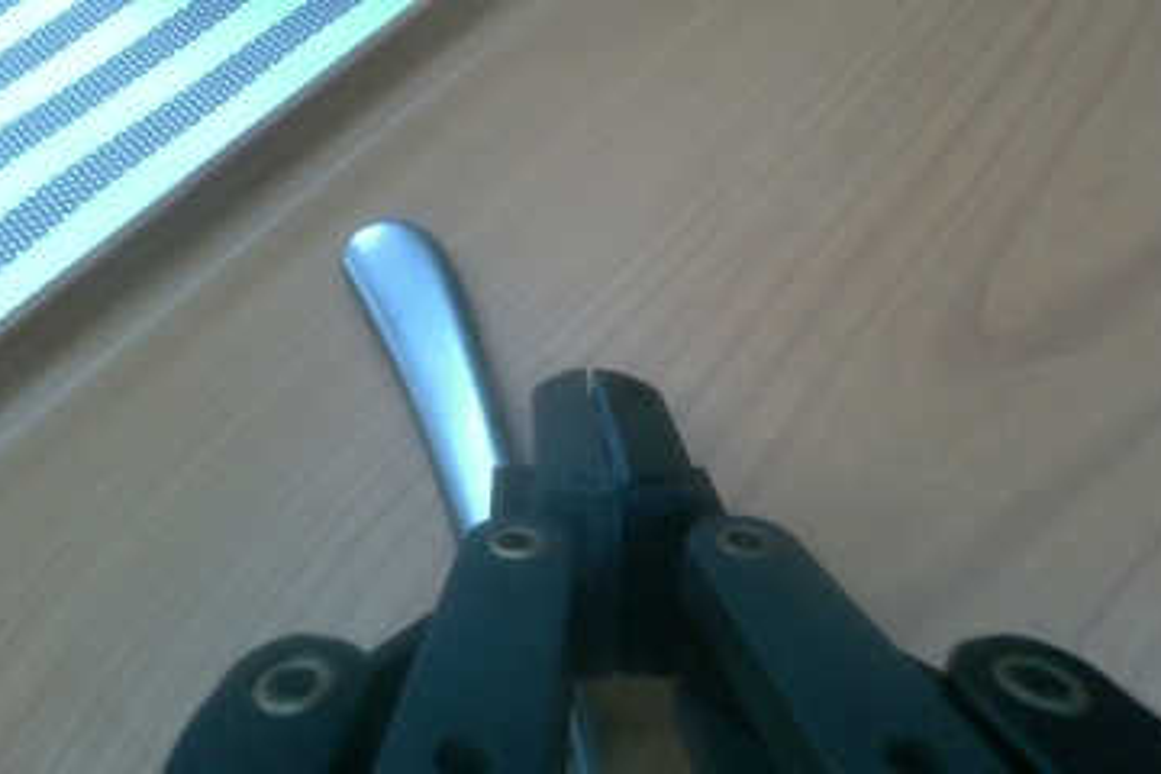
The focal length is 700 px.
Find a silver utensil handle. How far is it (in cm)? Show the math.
Pixel: (395, 266)
Opposite edges: (400, 386), (477, 353)
Span in pixels = √((477 − 400)² + (386 − 353)²) = 84 px
Actual span ≈ 1.4 cm
Distance = focal length × actual span ÷ span in pixels = 700 × 1.4 ÷ 84 = 11.7 cm
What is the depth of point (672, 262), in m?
0.128
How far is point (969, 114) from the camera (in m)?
0.137
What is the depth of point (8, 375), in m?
0.123
